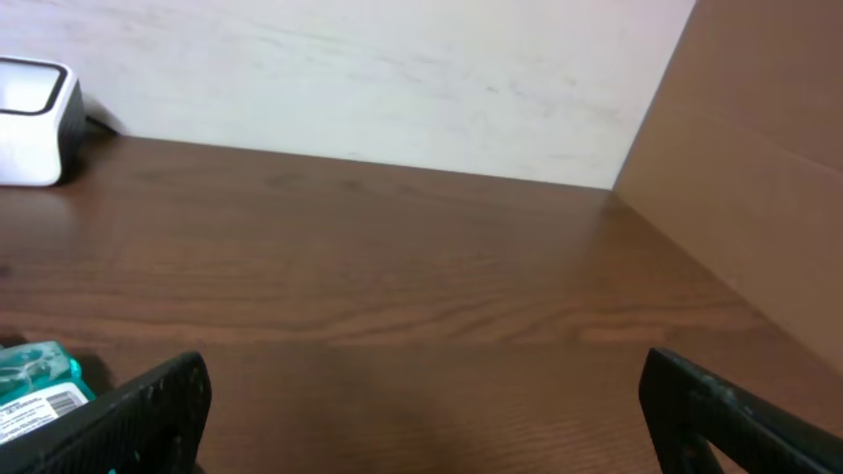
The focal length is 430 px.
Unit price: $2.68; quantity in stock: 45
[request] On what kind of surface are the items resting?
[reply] They are resting on a dark brown surface with a wood-grain appearance.
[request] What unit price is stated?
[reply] $2.68
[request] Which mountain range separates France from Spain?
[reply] The Pyrenees
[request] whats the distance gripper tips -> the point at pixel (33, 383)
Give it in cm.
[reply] 22.1 cm
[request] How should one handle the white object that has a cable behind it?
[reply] Gently, without pulling its cable.
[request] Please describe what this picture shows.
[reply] Two black gripper fingers extend over a mostly empty brown surface, with a teal item bearing a white label at the lower left and a white device with a dark-edged panel at the upper left.
